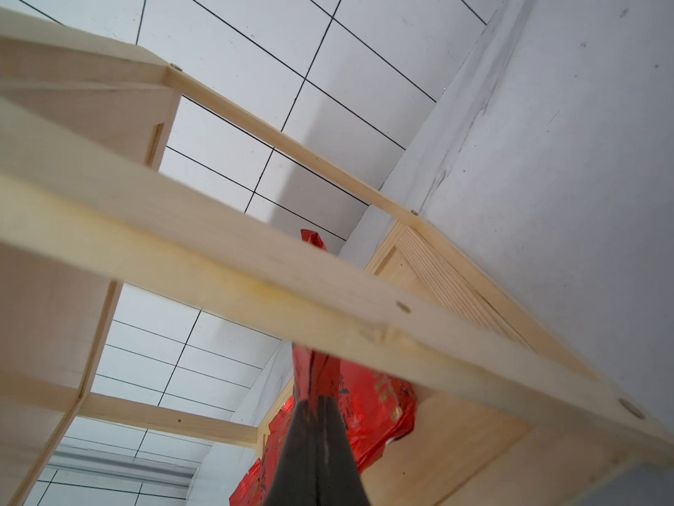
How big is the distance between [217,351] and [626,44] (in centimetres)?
55.9

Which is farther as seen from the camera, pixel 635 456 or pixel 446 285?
pixel 446 285

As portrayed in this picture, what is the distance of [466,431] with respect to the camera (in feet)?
0.459

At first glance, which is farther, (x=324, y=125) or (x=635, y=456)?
(x=324, y=125)

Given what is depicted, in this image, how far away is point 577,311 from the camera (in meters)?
0.139

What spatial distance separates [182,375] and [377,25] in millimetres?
580

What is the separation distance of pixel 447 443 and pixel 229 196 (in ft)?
1.095

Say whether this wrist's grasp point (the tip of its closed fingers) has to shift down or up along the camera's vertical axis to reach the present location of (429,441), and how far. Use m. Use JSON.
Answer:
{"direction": "down", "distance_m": 0.042}

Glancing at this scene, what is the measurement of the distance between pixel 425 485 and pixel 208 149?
356 mm

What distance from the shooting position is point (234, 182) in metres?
0.356

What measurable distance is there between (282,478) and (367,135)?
1.133 feet

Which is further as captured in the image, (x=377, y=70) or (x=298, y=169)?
(x=298, y=169)

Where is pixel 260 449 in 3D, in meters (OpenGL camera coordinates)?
(-0.087, -0.206, -0.311)

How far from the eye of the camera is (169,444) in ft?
1.943

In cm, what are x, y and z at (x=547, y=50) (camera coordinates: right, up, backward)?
(15.1, 13.6, -21.7)

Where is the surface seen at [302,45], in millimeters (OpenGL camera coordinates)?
(-38, 206, -299)

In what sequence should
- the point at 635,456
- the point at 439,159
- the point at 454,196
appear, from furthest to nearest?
the point at 439,159 → the point at 454,196 → the point at 635,456

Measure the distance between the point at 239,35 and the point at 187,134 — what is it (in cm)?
11.5

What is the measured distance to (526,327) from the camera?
0.135m

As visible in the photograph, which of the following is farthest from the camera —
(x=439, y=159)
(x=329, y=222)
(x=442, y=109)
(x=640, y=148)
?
(x=329, y=222)

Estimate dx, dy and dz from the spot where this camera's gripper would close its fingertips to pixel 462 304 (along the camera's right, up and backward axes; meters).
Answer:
(0.077, 0.024, -0.070)

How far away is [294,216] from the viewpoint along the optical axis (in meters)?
0.389

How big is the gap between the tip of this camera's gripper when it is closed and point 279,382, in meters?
0.341

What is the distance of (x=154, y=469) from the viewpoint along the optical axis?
625 mm

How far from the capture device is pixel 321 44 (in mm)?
302

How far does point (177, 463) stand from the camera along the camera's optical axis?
2.067 ft

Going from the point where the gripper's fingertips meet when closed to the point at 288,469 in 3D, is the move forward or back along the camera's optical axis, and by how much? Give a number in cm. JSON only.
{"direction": "back", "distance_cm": 3.1}
